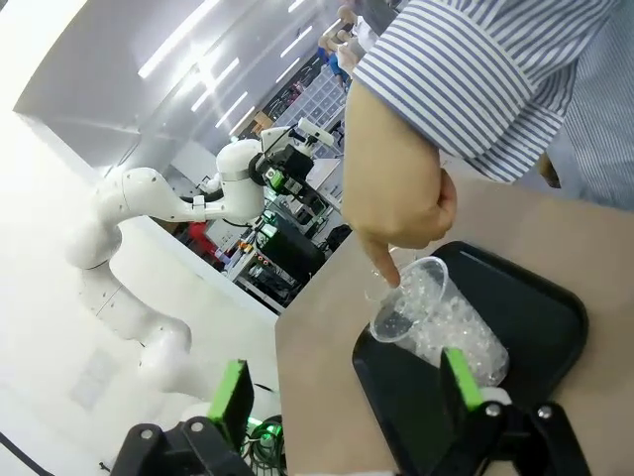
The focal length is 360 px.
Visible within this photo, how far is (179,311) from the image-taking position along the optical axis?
1834mm

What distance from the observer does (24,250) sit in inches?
60.05

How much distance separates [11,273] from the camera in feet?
5.367

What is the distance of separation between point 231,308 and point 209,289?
0.517ft

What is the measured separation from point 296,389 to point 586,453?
623mm

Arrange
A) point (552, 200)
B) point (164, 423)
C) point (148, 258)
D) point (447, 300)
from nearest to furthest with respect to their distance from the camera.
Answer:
point (447, 300) → point (552, 200) → point (148, 258) → point (164, 423)

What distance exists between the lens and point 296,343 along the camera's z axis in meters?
0.937

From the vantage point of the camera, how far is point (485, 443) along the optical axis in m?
0.076

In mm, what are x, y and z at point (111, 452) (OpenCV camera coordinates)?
(-1426, 1454, 2022)

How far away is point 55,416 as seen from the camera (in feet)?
6.184

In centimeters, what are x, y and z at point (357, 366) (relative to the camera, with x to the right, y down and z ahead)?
(7.9, 19.8, 58.9)

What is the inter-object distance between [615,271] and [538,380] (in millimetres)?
140

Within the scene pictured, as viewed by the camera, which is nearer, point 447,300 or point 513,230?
point 447,300

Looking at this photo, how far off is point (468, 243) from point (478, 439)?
53.2cm

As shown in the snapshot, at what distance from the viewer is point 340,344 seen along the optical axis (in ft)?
2.366

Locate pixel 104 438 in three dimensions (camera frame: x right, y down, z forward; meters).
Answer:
(-1.440, 1.322, 1.993)

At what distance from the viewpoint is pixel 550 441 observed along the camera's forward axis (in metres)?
0.070

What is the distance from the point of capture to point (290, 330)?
3.463ft

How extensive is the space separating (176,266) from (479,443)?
1.882 metres

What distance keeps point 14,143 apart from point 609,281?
1907 millimetres

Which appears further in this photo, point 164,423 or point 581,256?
point 164,423

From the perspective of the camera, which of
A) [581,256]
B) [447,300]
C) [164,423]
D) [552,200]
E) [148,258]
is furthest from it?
[164,423]

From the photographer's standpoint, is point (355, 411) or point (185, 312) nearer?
point (355, 411)
